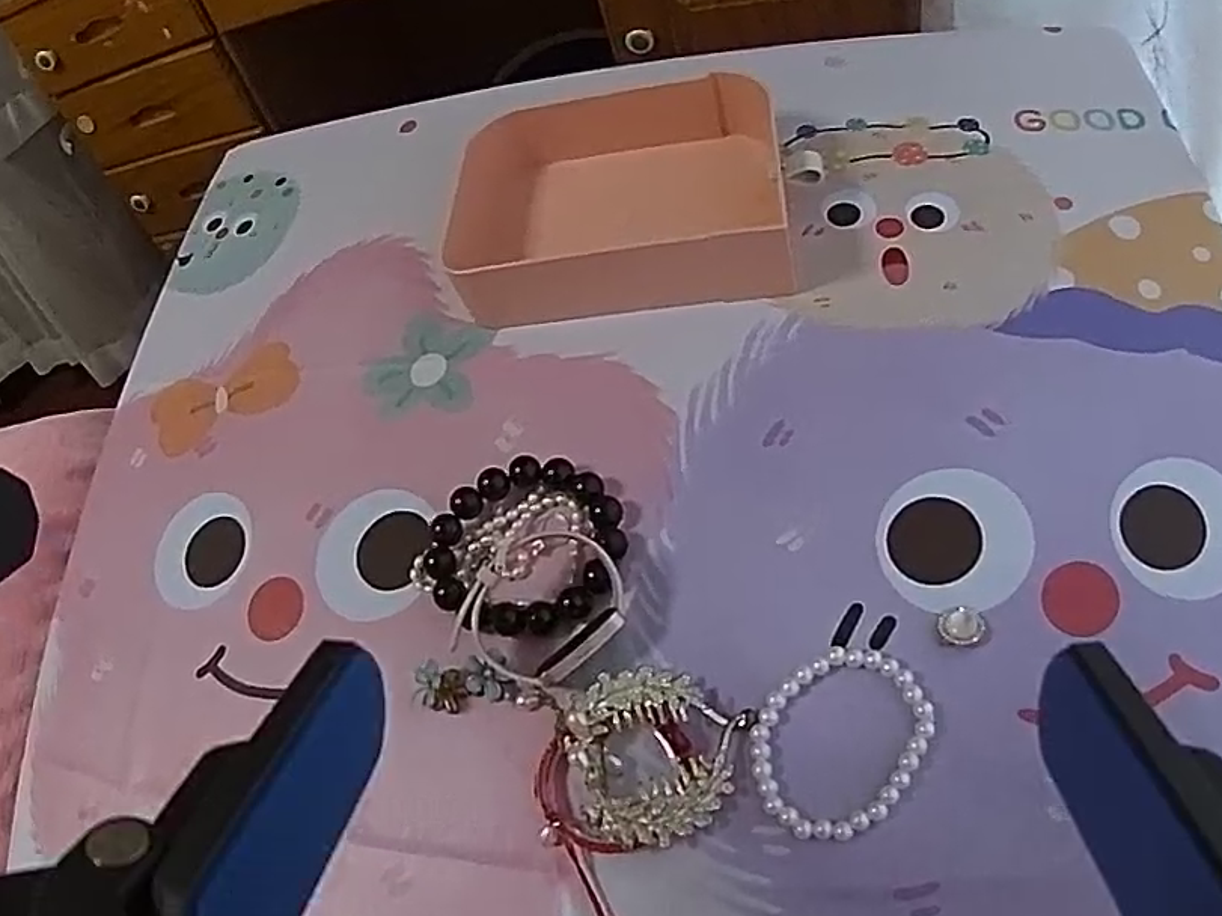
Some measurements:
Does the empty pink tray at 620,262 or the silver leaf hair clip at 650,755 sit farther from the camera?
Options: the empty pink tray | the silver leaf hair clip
the empty pink tray
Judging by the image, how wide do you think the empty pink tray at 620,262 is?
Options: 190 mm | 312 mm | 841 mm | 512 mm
190 mm
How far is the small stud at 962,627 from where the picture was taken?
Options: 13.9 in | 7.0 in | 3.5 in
13.9 in
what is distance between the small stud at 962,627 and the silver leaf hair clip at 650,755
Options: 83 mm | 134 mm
134 mm
